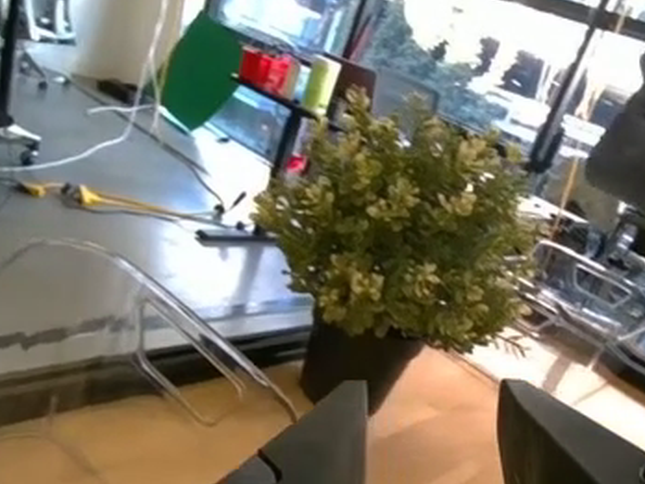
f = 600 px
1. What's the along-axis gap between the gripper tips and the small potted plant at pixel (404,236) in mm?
246 mm.
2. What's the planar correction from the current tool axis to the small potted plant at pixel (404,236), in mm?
Right by 13 mm, down by 27 mm.
